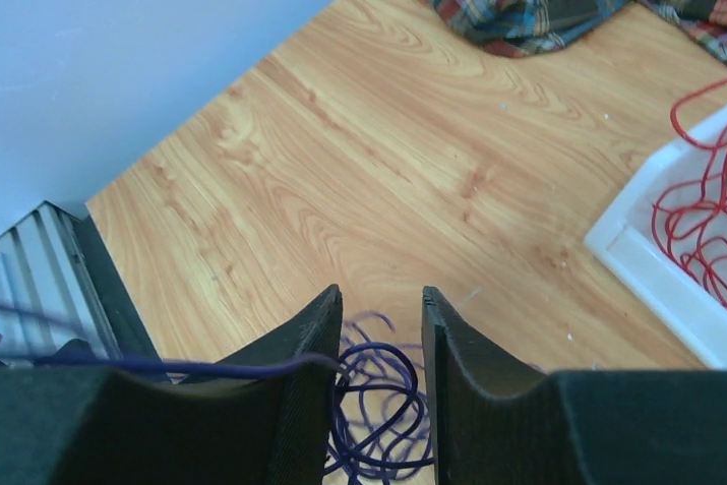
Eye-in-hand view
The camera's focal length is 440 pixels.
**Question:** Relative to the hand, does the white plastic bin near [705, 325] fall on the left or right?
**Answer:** Right.

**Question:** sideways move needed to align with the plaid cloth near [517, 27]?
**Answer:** 110 mm right.

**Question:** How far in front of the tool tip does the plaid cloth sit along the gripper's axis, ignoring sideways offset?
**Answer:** ~319 mm.

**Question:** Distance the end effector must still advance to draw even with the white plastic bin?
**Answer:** ~32 mm.

